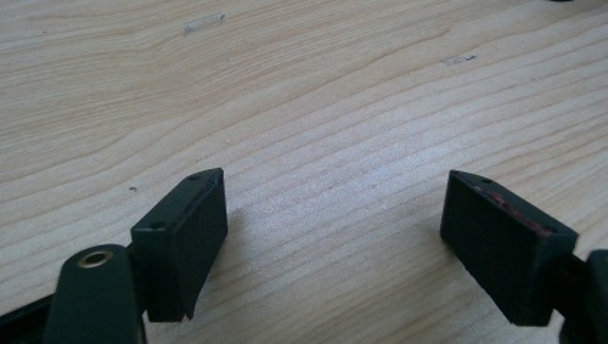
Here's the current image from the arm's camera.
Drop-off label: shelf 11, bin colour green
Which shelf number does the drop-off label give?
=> Shelf 11
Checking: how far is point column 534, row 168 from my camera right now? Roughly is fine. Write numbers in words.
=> Twelve centimetres.
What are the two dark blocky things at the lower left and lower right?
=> The gripper's fingers
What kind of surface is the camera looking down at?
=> It is looking at a light surface with a wood-grain pattern.
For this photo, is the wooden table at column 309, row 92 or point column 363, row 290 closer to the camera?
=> Point column 363, row 290.
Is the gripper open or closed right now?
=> The gripper is open, with a wide gap between its fingers.
